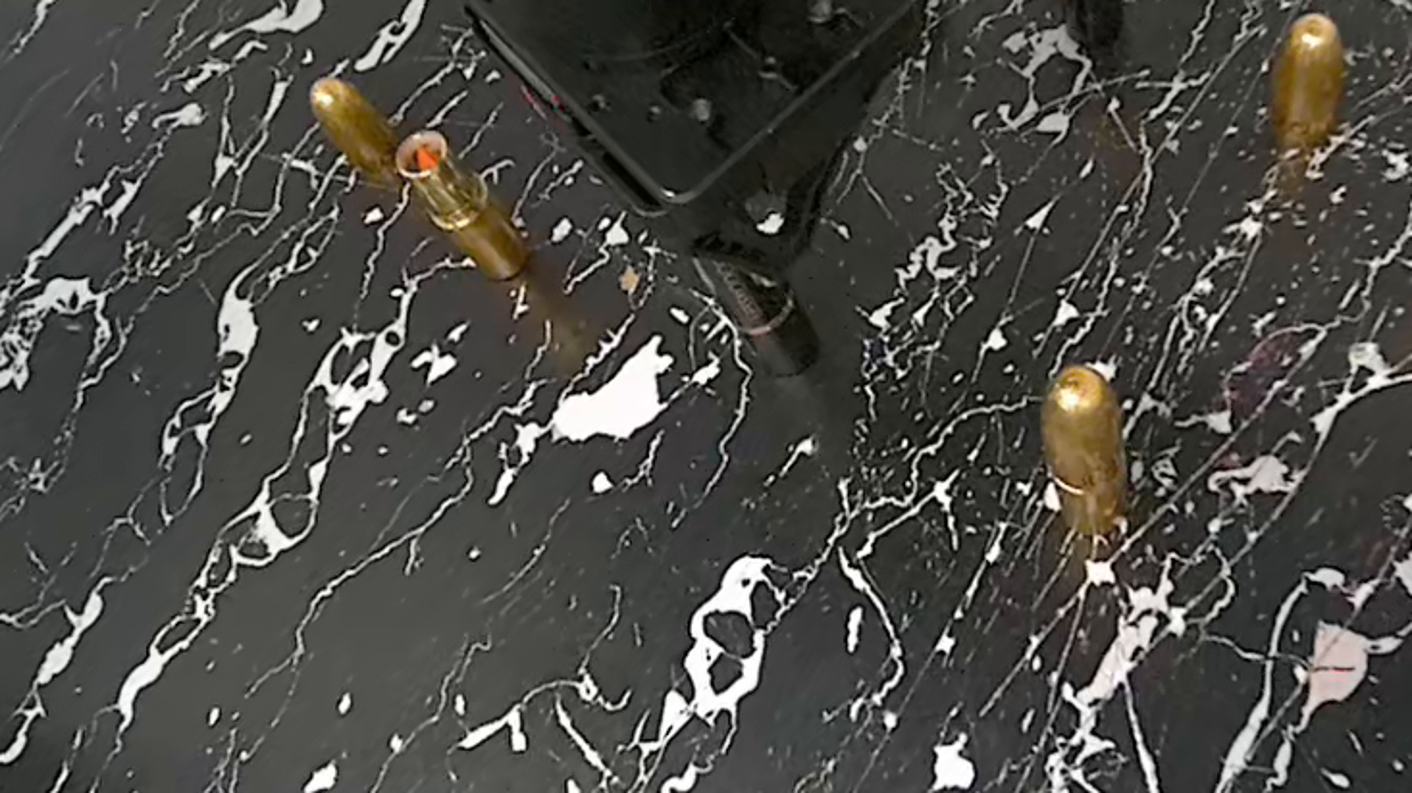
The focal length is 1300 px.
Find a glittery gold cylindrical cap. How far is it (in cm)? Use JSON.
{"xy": [459, 204], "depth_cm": 40.4}
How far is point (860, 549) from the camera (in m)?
0.37
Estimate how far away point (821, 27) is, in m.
0.25
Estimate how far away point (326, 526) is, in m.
0.41
